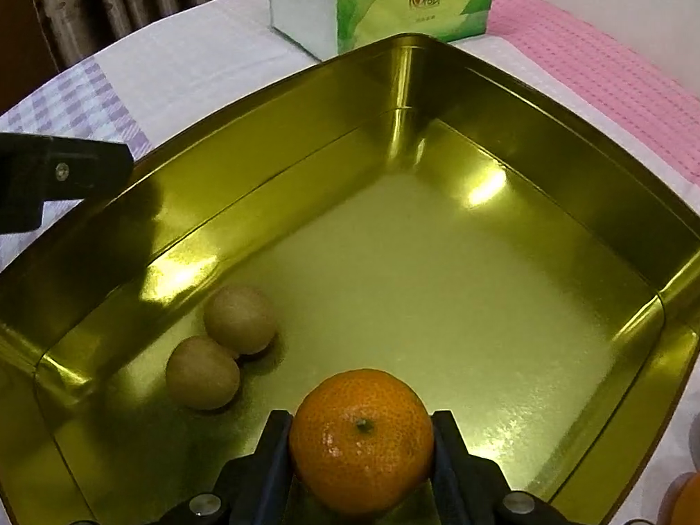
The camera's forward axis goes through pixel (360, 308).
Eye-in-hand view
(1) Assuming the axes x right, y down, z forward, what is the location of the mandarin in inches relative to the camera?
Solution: (0.0, 1.2, 3.9)
